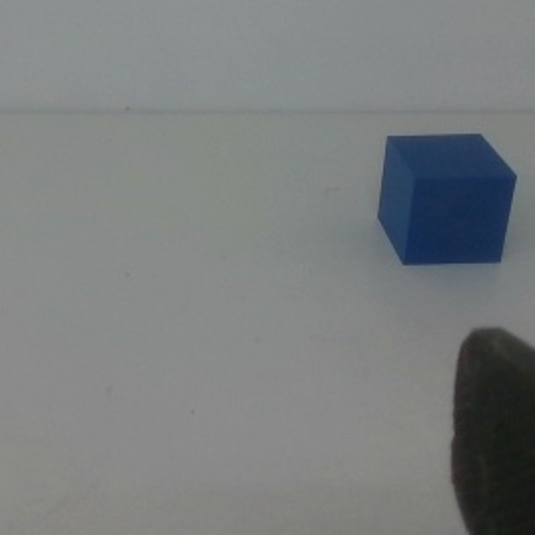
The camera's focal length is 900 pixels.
Compute the depth of the blue cube @ (446, 200) in camera coordinates. Use a full sentence.
Answer:
The depth at the blue cube @ (446, 200) is 0.446 metres.
Do you know how wide the blue cube @ (446, 200) is? Use a full sentence.
Answer:
The blue cube @ (446, 200) has a width of 0.067 metres.
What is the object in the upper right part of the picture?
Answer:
It is a cube.
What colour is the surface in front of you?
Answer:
Plain white or light grey.
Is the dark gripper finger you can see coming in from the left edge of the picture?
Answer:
No, it's at the right edge.
